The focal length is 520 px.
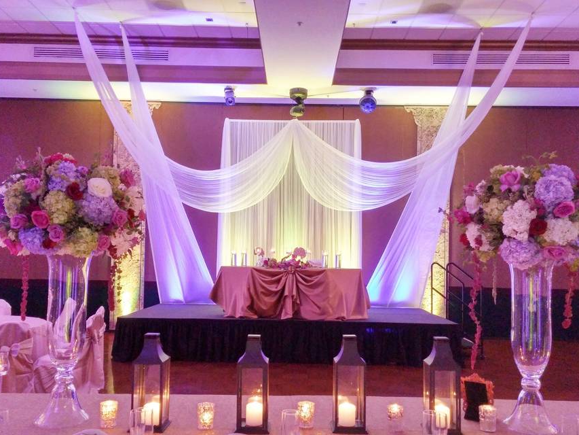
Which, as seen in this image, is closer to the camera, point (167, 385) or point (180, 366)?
point (167, 385)

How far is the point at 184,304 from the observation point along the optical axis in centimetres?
708

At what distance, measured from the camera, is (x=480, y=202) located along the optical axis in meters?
1.88

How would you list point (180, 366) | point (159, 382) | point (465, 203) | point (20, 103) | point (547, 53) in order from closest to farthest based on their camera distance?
point (159, 382)
point (465, 203)
point (180, 366)
point (547, 53)
point (20, 103)

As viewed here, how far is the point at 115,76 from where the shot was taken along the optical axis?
6.90m

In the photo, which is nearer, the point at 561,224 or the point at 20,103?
the point at 561,224

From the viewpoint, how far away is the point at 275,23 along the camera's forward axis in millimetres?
5234

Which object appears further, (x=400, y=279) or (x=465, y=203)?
(x=400, y=279)

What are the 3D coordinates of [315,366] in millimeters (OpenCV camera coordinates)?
(279, 1609, 5621)

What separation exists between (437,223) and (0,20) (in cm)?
593

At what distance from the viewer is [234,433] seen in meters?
1.53

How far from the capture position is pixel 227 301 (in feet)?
19.6

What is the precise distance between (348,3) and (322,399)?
3920 mm

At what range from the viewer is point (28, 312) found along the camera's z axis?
25.7 feet

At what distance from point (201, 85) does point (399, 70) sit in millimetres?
2711

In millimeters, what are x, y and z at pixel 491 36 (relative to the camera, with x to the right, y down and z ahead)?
(2556, -2294, 6603)

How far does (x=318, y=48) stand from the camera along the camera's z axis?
5.84m

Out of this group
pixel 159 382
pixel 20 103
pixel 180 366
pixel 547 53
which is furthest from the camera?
pixel 20 103

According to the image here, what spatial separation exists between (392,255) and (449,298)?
158cm

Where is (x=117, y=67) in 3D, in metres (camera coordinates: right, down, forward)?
(-2.29, -1.98, 6.90)

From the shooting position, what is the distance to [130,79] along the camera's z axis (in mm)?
5827

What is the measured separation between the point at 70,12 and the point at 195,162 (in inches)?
113

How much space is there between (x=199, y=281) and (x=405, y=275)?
2.78 meters
